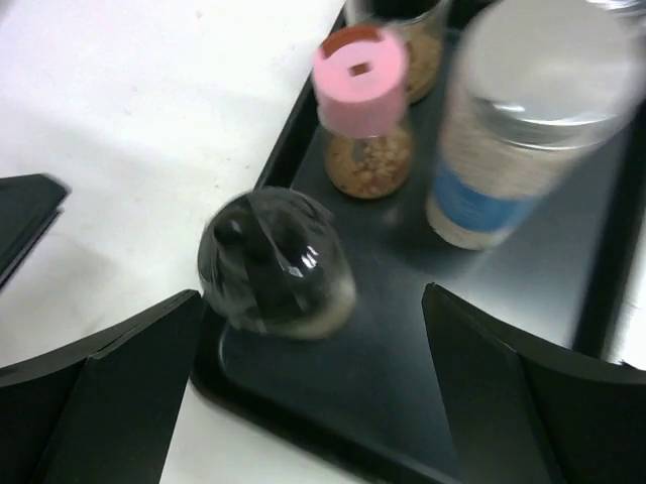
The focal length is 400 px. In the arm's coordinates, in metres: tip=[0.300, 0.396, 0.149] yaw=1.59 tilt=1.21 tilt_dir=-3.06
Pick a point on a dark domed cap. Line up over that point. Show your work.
Dark domed cap: at (275, 264)
Spot straight below the gripper: (324, 310)
Error right in the picture ~ -0.016 m
Error up in the picture ~ 0.014 m
Picture right, in the arm's axes = (cos(yaw), sin(yaw)) = (cos(1.59), sin(1.59)) = (-0.019, 1.000)
Picture up, in the arm's axes = (-sin(yaw), cos(yaw)) = (-1.000, -0.019)
Move = error right * picture right + error up * picture up = -0.016 * (-0.019, 1.000) + 0.014 * (-1.000, -0.019) = (-0.014, -0.016) m
Goal = tip + move = (0.300, 0.396) + (-0.014, -0.016) = (0.286, 0.380) m
Length of the move = sqrt((-0.014)**2 + (-0.016)**2) = 0.021 m
Lined up before moving (within 0.02 m)? 0.021 >= 0.02, so no
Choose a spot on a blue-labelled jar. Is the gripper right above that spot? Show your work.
Blue-labelled jar: at (505, 132)
Spot straight below the gripper: (324, 310)
Error right in the picture ~ 0.073 m
Error up in the picture ~ 0.051 m
Picture right, in the arm's axes = (cos(yaw), sin(yaw)) = (cos(1.59), sin(1.59)) = (-0.019, 1.000)
Picture up, in the arm's axes = (-sin(yaw), cos(yaw)) = (-1.000, -0.019)
Move = error right * picture right + error up * picture up = 0.073 * (-0.019, 1.000) + 0.051 * (-1.000, -0.019) = (-0.052, 0.072) m
Goal = tip + move = (0.300, 0.396) + (-0.052, 0.072) = (0.248, 0.468) m
Length of the move = sqrt((-0.052)**2 + 0.072**2) = 0.089 m
Lined up (within 0.02 m)? 0.089 >= 0.02, so no
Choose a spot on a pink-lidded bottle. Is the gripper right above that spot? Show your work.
Pink-lidded bottle: at (360, 111)
Spot straight below the gripper: (324, 310)
Error right in the picture ~ 0.021 m
Error up in the picture ~ 0.096 m
Picture right, in the arm's axes = (cos(yaw), sin(yaw)) = (cos(1.59), sin(1.59)) = (-0.019, 1.000)
Picture up, in the arm's axes = (-sin(yaw), cos(yaw)) = (-1.000, -0.019)
Move = error right * picture right + error up * picture up = 0.021 * (-0.019, 1.000) + 0.096 * (-1.000, -0.019) = (-0.096, 0.019) m
Goal = tip + move = (0.300, 0.396) + (-0.096, 0.019) = (0.204, 0.415) m
Length of the move = sqrt((-0.096)**2 + 0.019**2) = 0.098 m
Lined up (within 0.02 m)? 0.098 >= 0.02, so no
